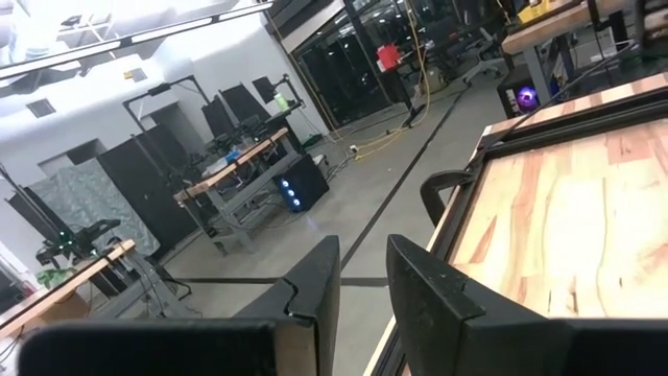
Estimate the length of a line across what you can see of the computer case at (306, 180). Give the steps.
Real size ≈ 53.6 cm
Edges: (282, 197), (320, 172)
Apparent size = √((320 − 282)² + (197 − 172)²) = 45 px
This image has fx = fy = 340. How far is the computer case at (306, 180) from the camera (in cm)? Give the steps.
Distance = focal length × real size ÷ apparent size = 340 × 53.6 ÷ 45 = 405.0 cm
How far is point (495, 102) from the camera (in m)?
3.548
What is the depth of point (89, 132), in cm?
408.0
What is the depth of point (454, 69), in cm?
462.4
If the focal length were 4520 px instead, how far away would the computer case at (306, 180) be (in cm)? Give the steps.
Distance = focal length × real size ÷ apparent size = 4520 × 53.6 ÷ 45 = 5383.8 cm
